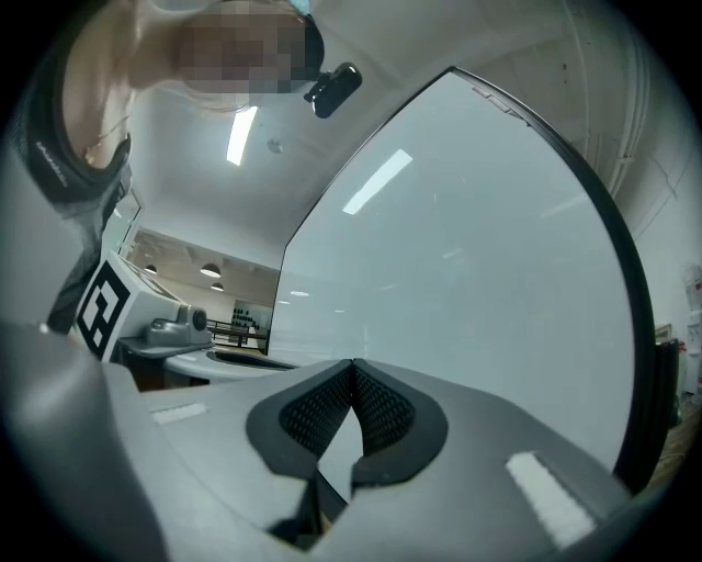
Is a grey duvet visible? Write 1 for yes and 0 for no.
0
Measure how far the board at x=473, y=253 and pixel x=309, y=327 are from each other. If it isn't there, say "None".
About 42.3 cm, straight-line.
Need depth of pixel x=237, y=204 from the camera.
The camera is 220.9 cm from pixel x=237, y=204.
